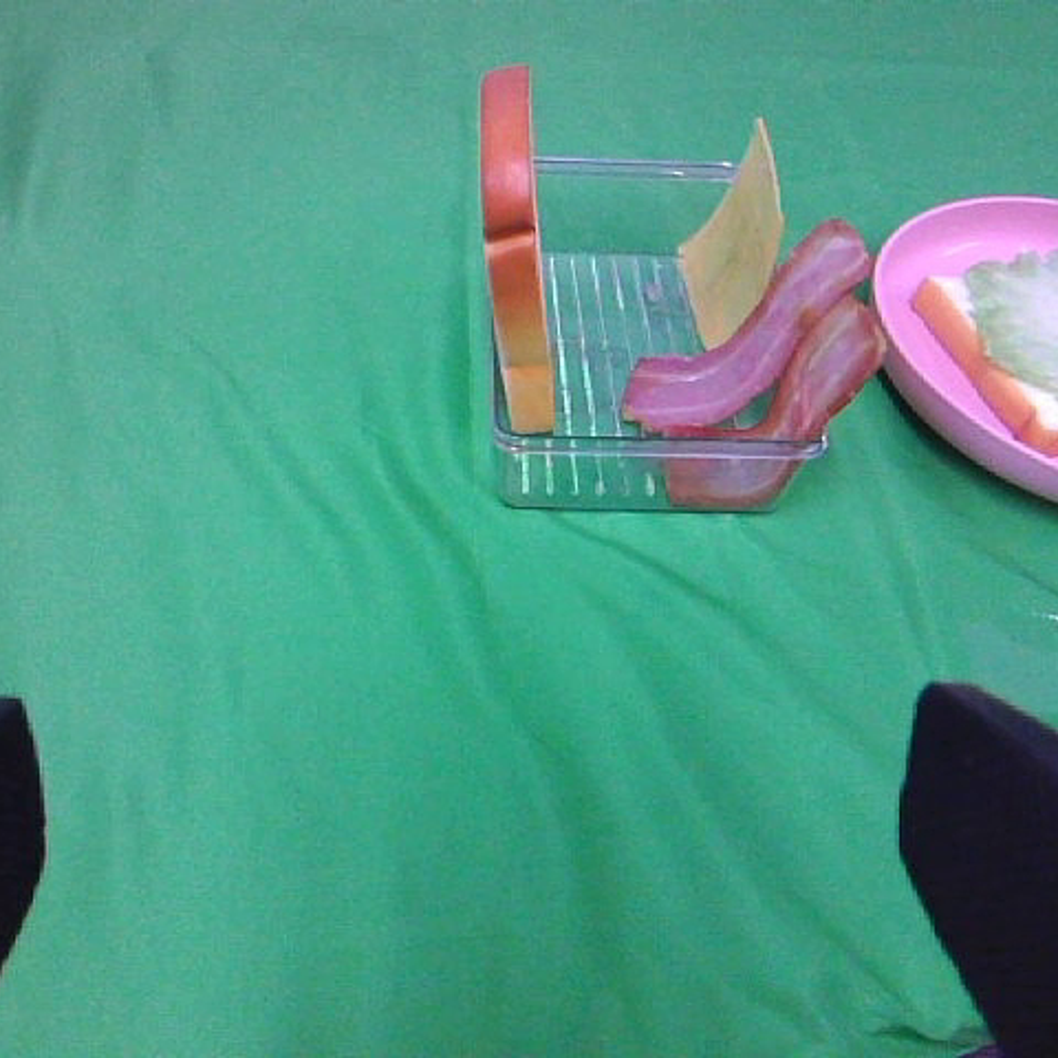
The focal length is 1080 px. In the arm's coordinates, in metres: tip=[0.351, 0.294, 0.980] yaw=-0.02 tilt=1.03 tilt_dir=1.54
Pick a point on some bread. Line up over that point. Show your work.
Bread: pixel (514, 210)
Spot straight below the gripper: below the image
Offset right in the image: about 0.022 m
Offset up in the image: about 0.285 m
Image right, in the arm's axes = (cos(yaw), sin(yaw)) = (cos(-0.02), sin(-0.02)) = (1.000, -0.020)
Image up, in the arm's axes = (-sin(yaw), cos(yaw)) = (0.020, 1.000)
Move = offset right * image right + offset up * image up = 0.022 * (1.000, -0.020) + 0.285 * (0.020, 1.000) = (0.028, 0.285) m
Target = tip + move = (0.351, 0.294) + (0.028, 0.285) = (0.379, 0.579) m
Distance to move = sqrt(0.028^2 + 0.285^2) = 0.286 m
Lined up already (within 0.02 m)? 0.286 >= 0.02, so no
